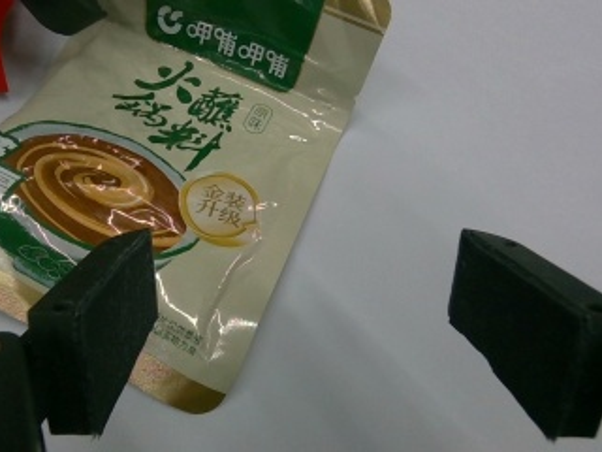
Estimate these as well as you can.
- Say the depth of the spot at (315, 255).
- about 0.150 m
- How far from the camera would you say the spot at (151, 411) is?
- about 0.114 m
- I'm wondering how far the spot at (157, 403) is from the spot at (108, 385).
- about 0.053 m
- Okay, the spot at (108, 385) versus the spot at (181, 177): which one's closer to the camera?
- the spot at (108, 385)
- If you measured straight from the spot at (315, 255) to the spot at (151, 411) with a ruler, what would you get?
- about 0.074 m
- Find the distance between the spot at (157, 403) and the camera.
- about 0.115 m
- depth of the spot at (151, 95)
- about 0.163 m
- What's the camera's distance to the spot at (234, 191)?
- about 0.147 m
